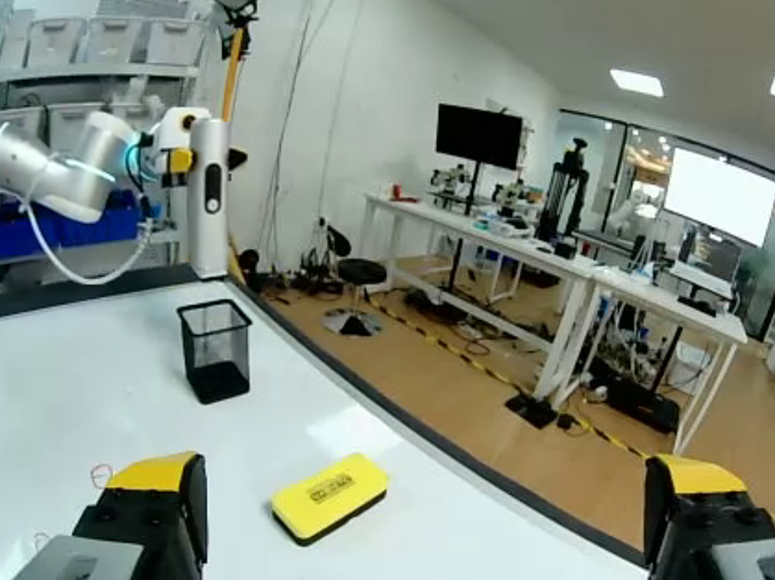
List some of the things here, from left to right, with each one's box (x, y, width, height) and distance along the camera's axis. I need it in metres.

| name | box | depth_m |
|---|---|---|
| black mesh pen holder | [178, 299, 74, 106] | 0.380 |
| yellow whiteboard eraser | [272, 454, 116, 91] | 0.282 |
| black stool | [324, 259, 63, 77] | 2.110 |
| black monitor | [437, 103, 85, 67] | 2.355 |
| white desk | [553, 268, 194, 186] | 1.313 |
| white desk | [666, 260, 66, 41] | 1.580 |

